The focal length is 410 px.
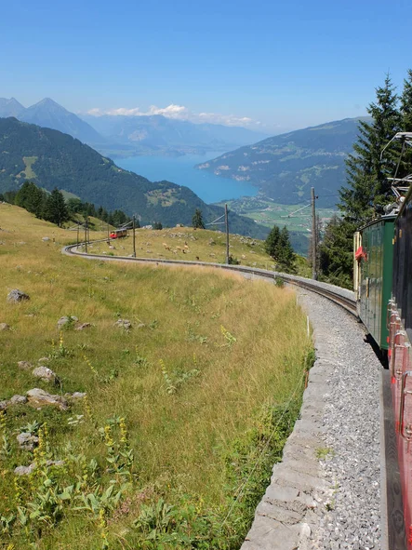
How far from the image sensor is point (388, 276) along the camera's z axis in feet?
27.8

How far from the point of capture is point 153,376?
11.8 m

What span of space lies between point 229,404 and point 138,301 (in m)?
14.6

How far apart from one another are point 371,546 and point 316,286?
21529 mm

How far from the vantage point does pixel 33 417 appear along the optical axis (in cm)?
907

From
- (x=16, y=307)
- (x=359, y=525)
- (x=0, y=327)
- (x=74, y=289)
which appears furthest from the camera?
(x=74, y=289)

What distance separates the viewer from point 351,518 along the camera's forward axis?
4666 mm

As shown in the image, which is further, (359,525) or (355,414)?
(355,414)

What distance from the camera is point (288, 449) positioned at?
6.06 meters

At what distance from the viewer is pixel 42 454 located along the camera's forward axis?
21.2 ft

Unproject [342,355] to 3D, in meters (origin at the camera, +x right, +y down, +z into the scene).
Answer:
(3.62, 2.15, 10.76)

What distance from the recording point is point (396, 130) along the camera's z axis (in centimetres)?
3914

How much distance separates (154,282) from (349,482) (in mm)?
24699

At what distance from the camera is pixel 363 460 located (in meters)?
5.83

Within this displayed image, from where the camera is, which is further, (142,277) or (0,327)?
(142,277)

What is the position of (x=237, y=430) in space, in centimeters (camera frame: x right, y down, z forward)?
(56, 276, 720)

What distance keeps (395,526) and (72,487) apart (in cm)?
426

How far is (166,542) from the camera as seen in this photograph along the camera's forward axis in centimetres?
425

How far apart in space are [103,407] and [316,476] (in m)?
6.16

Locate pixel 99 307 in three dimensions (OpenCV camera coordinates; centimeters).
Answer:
(-519, 160, 1991)

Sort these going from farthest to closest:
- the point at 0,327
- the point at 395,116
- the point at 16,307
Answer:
the point at 395,116 → the point at 16,307 → the point at 0,327

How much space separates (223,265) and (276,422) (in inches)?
1249

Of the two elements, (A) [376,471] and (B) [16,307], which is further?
(B) [16,307]
